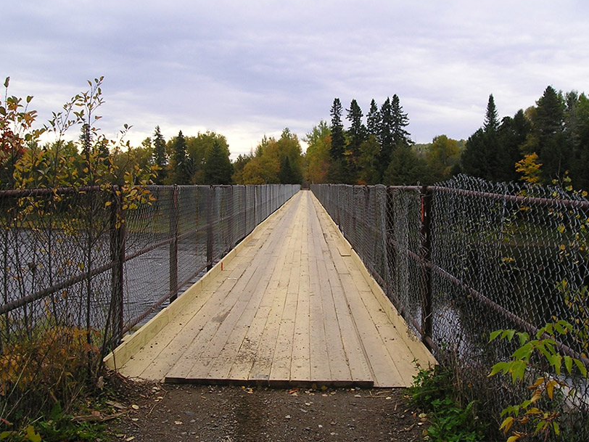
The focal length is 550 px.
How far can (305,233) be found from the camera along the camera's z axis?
53.8ft

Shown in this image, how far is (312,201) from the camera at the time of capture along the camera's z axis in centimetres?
4865

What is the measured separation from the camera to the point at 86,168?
378 centimetres

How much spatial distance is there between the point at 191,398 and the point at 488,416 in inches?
79.0

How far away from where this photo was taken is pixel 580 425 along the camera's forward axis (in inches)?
84.9

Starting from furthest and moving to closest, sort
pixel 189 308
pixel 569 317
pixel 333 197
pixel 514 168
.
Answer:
1. pixel 514 168
2. pixel 333 197
3. pixel 189 308
4. pixel 569 317

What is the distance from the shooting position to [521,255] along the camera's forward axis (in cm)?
300

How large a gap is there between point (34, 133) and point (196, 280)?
4.97 meters

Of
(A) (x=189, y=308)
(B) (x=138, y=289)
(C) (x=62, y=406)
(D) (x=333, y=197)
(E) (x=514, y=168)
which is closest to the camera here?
(C) (x=62, y=406)

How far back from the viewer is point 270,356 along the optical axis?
4677 millimetres

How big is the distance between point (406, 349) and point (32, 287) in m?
3.14

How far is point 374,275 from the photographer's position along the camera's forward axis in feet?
26.3

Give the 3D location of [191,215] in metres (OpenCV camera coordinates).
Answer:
(-1.41, -0.07, 7.63)

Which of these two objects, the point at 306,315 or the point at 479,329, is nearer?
the point at 479,329

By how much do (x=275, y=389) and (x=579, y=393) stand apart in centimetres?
234

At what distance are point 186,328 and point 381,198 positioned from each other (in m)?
3.24

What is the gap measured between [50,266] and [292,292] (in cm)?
443

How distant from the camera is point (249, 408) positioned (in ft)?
12.1

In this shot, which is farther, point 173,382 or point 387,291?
point 387,291

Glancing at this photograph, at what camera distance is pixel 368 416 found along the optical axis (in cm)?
359

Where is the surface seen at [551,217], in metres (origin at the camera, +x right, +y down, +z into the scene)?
(1.20, -0.02, 2.55)

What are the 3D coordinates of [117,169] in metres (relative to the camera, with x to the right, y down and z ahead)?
(-1.27, -0.37, 3.99)

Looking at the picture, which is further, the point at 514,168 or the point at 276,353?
the point at 514,168
